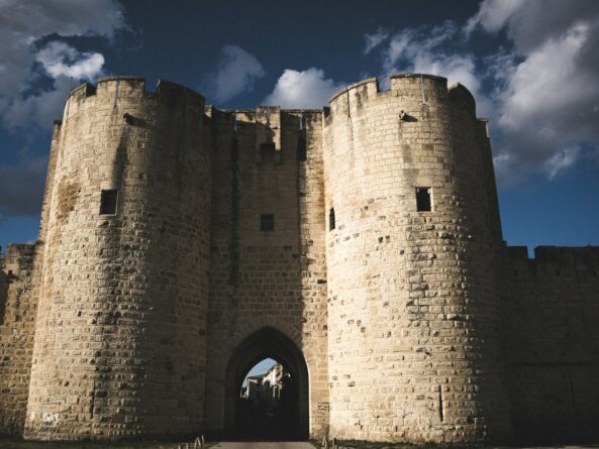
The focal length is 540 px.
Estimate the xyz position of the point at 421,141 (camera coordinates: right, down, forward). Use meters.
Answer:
(3.18, -2.17, 14.49)

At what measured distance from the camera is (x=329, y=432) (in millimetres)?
14171

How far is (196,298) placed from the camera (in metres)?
14.7

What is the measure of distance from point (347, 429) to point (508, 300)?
6.17 metres

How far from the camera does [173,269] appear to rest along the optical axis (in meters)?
14.1

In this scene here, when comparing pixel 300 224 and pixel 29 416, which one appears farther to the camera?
pixel 300 224

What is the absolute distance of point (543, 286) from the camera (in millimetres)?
16350

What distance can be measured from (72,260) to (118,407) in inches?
154

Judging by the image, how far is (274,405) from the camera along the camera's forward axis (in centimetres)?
3223

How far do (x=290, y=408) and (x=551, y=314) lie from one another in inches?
353

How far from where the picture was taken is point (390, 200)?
1406cm

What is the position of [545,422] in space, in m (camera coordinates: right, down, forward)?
(6.65, 5.36, 15.24)

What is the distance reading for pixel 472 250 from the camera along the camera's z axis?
13953mm

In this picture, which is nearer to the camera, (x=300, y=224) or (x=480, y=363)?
(x=480, y=363)

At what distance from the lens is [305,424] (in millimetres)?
14915

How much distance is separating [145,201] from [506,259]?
10.5 metres

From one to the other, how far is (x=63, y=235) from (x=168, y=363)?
4.44 meters

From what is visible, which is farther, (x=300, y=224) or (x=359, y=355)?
(x=300, y=224)

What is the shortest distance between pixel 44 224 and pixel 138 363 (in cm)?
627

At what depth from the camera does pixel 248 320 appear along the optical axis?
49.7ft

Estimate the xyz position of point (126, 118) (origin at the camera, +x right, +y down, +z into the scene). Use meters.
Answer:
(-4.74, -2.92, 14.59)
